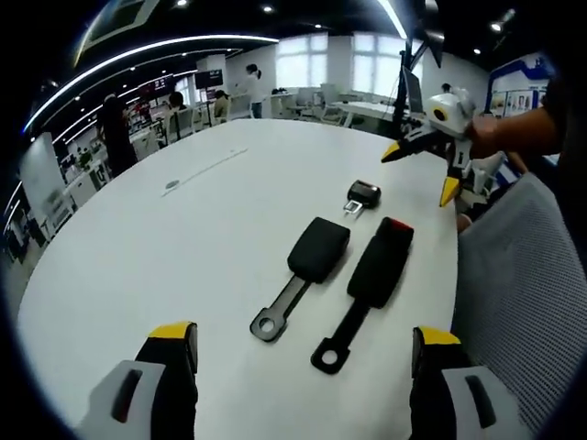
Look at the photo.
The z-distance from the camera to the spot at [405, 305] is 0.19 m.
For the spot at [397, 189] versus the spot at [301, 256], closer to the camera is the spot at [301, 256].
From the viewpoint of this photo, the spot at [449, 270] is 0.22 m away.
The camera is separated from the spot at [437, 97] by 0.21 m.
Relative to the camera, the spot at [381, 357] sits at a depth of 0.15 m.
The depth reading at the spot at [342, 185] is 0.37 m.
